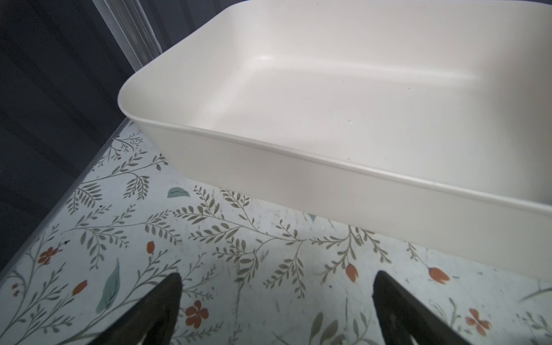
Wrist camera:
**What advance is still needed to bring the fingertips level with the flowery table cover near (277,268)? Tell me briefly.**
The flowery table cover near (277,268): 1.3 inches.

